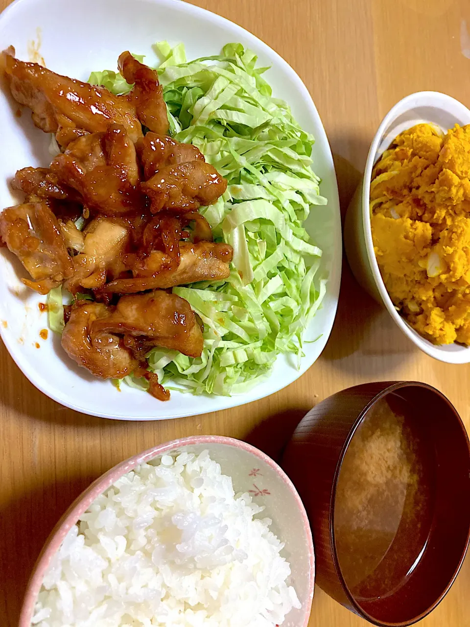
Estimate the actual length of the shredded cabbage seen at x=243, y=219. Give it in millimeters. 169 mm
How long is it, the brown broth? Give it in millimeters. 104 mm
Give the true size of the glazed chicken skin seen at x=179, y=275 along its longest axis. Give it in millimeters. 61 mm
